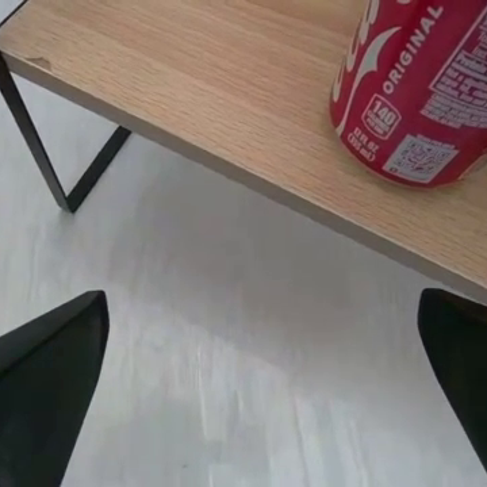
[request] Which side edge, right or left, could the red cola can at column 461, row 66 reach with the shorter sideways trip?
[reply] right
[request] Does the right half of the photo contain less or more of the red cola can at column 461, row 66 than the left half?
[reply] more
